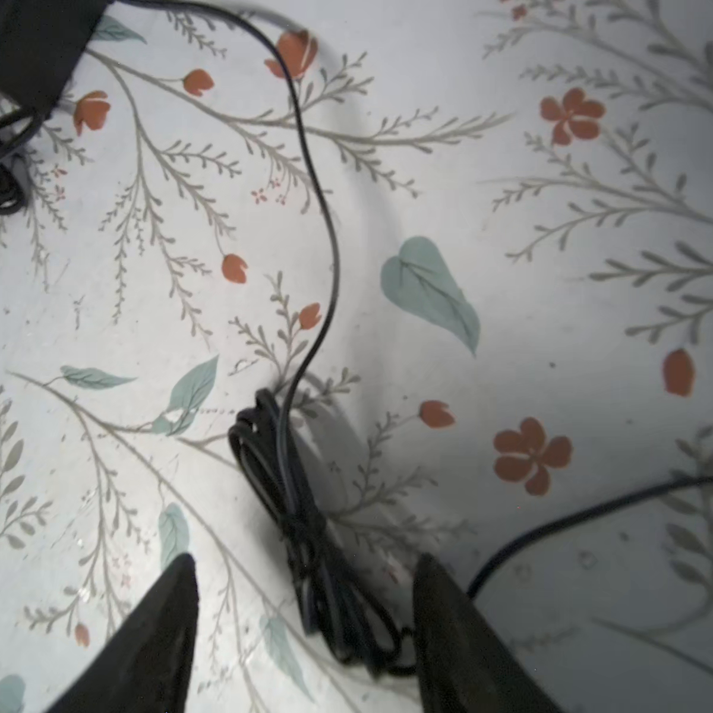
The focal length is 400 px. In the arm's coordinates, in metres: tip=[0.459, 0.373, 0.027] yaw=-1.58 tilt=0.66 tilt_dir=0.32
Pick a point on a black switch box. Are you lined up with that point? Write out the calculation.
Black switch box: at (18, 43)
Where the gripper would land if lowered vertically: (308, 564)
Gap right in the picture ≈ -0.092 m
Gap up in the picture ≈ 0.149 m
Picture right, in the arm's axes = (cos(yaw), sin(yaw)) = (cos(-1.58), sin(-1.58)) = (-0.009, -1.000)
Picture up, in the arm's axes = (-sin(yaw), cos(yaw)) = (1.000, -0.009)
Move = gap right × picture right + gap up × picture up = -0.092 × (-0.009, -1.000) + 0.149 × (1.000, -0.009) = (0.150, 0.091) m
New position = tip + move = (0.459, 0.373) + (0.150, 0.091) = (0.609, 0.464) m
Length of the move = √(0.150² + 0.091²) = 0.175 m
Lined up (within 0.02 m)? 0.175 ≥ 0.02, so no
